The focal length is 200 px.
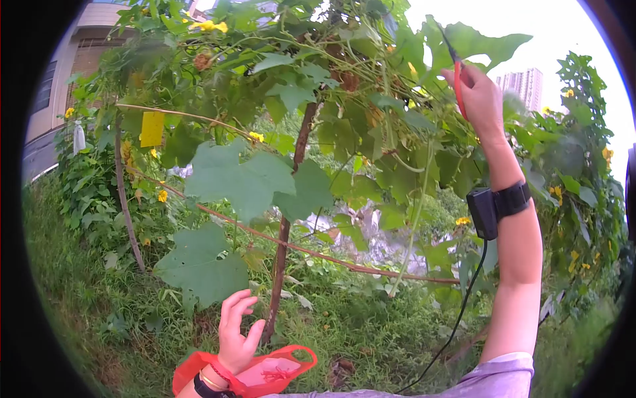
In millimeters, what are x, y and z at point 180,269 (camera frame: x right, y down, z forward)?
(-267, 131, 267)

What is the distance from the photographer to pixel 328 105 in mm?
687

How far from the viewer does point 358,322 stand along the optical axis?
1421mm

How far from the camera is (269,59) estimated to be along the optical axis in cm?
29.0

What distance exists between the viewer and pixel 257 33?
1.364ft

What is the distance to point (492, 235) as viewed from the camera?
20.4 cm

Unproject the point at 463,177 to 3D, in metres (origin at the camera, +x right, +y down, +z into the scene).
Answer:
(0.444, -0.059, 0.584)

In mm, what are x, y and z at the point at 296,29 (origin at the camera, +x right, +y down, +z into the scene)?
(-97, -444, 411)

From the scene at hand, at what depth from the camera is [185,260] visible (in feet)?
0.933

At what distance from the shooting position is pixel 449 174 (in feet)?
1.935

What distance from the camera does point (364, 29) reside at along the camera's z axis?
1.203 ft

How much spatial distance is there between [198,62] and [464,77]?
0.418m

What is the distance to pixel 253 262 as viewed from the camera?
2.940 ft

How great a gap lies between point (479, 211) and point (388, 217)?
0.579m
